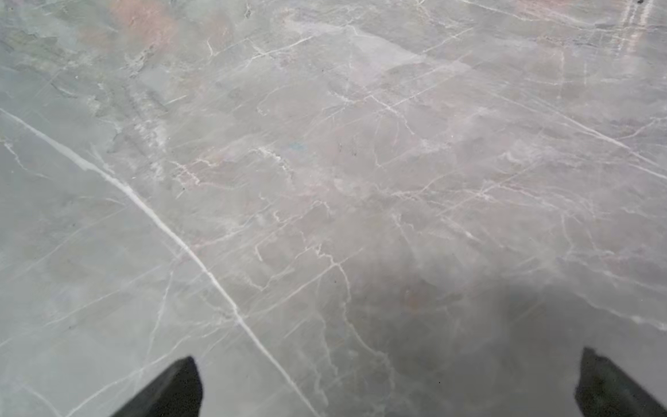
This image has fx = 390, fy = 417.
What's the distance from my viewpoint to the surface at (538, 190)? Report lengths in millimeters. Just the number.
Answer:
192
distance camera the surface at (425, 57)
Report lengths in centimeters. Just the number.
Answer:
26.2
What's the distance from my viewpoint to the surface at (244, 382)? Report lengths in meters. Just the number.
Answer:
0.178
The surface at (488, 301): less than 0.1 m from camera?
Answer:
nope
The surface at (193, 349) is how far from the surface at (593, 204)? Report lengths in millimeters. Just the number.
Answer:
201
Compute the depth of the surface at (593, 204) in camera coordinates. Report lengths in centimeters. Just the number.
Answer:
18.1
